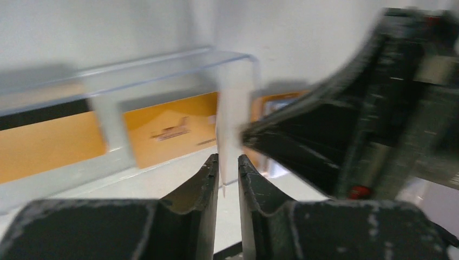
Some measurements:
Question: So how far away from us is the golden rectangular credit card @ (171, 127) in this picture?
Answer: 8.1 in

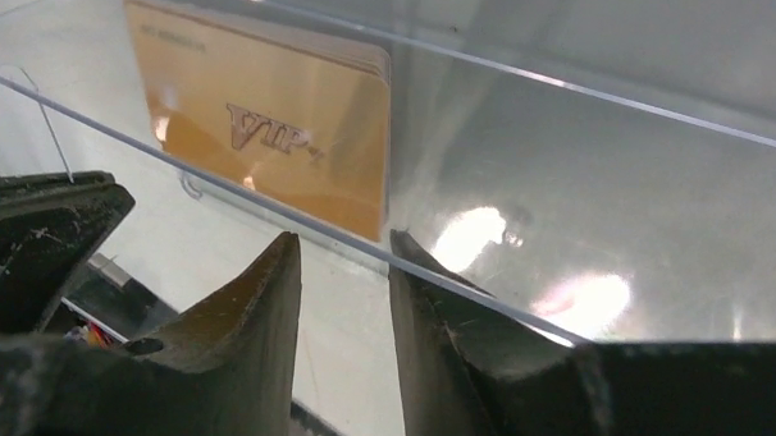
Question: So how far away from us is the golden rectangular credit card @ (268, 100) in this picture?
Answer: 5.7 in

